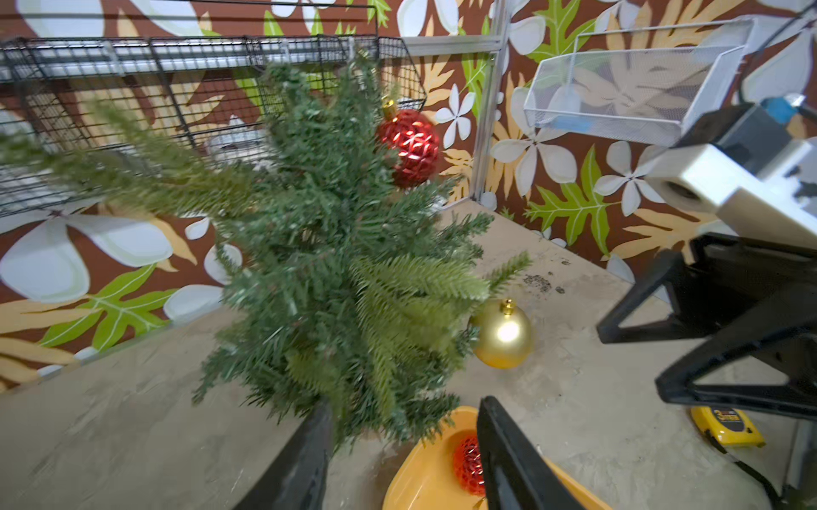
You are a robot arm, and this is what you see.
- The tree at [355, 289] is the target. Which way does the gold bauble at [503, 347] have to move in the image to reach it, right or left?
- left
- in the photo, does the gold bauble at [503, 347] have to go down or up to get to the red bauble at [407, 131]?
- up
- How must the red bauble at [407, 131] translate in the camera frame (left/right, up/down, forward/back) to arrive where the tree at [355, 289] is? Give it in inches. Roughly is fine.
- 1 inch to the left / 4 inches down / 0 inches forward
